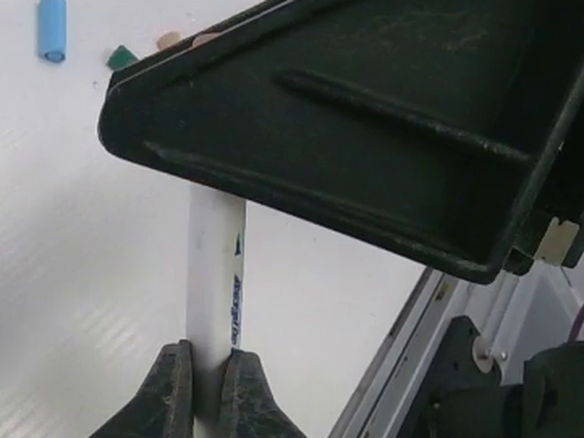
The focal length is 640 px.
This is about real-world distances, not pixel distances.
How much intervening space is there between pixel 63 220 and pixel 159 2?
0.502ft

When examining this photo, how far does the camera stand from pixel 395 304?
1.514 ft

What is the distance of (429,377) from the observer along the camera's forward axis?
45.3cm

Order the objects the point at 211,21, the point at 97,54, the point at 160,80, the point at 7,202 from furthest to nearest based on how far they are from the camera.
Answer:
1. the point at 211,21
2. the point at 97,54
3. the point at 7,202
4. the point at 160,80

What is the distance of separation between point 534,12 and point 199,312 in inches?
3.49

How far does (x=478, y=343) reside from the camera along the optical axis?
20.19 inches

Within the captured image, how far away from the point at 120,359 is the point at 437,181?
205 millimetres

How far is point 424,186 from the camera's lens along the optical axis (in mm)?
131

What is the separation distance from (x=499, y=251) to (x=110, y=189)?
0.745 ft

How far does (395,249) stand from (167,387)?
5.3 centimetres

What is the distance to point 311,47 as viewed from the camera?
0.403 ft

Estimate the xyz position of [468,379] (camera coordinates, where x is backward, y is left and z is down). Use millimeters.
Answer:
(-487, -135, 124)

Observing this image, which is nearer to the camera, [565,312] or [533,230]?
[533,230]

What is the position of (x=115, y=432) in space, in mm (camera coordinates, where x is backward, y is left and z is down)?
(-89, 26, 32)

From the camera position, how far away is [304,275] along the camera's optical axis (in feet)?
1.308

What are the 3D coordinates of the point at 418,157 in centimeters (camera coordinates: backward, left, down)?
(-13.0, -2.5, -1.2)

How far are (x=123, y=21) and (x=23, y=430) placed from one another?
0.220 m

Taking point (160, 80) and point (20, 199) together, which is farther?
point (20, 199)

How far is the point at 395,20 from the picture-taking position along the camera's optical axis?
0.405 feet

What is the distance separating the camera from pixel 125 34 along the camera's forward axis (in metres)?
0.347

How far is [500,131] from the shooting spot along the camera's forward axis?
13.0 centimetres

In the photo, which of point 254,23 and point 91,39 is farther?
point 91,39

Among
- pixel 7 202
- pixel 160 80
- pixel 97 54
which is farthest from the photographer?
pixel 97 54
